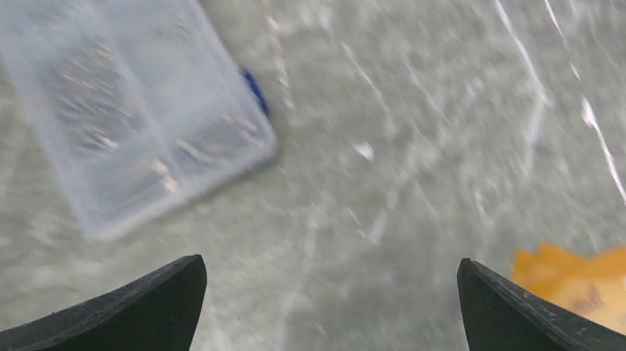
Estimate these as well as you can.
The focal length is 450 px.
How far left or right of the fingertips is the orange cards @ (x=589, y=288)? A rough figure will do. right by 18 centimetres
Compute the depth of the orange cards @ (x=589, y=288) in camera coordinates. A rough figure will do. about 32 centimetres
